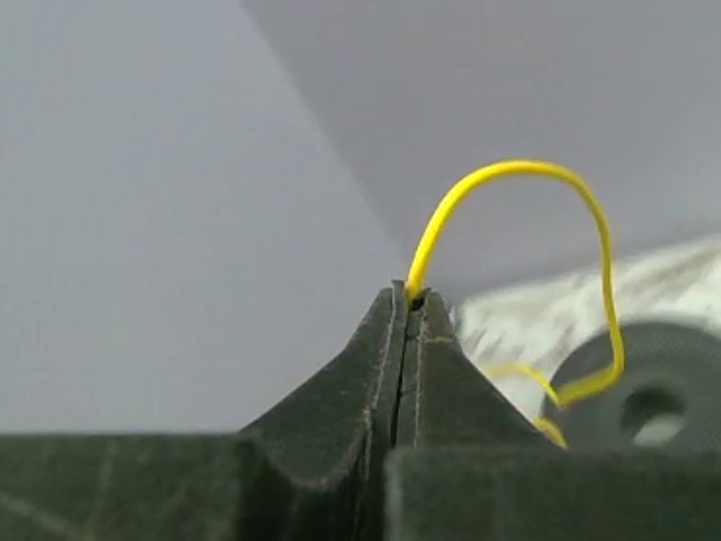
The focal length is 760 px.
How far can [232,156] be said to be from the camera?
0.576m

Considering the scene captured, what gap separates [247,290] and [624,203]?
43.4 cm

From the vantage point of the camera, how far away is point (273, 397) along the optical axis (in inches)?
21.63

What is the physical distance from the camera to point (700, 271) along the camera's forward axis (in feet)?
2.589

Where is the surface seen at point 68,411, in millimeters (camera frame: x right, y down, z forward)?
(-137, 66, 383)

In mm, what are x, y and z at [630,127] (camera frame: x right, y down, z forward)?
(260, -137, 704)

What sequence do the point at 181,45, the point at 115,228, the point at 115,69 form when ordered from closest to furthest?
the point at 115,228, the point at 115,69, the point at 181,45

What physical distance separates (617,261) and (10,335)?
66.2 centimetres

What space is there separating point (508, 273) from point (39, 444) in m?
0.866

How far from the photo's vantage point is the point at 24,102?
1.318 ft

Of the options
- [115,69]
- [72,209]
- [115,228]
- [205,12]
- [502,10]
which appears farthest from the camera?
[502,10]

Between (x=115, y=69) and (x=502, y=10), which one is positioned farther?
(x=502, y=10)

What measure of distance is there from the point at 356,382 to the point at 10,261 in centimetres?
31.7

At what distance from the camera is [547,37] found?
0.639 meters

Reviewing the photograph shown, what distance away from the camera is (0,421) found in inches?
13.74

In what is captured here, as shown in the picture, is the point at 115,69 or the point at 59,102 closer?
the point at 59,102

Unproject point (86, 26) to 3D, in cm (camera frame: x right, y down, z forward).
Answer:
(-16.2, -14.5, 45.9)

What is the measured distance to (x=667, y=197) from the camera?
2.521 feet

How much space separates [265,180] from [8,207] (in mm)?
255

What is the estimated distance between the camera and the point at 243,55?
2.068ft

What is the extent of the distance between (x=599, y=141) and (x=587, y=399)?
249 mm

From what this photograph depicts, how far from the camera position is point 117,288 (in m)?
0.432
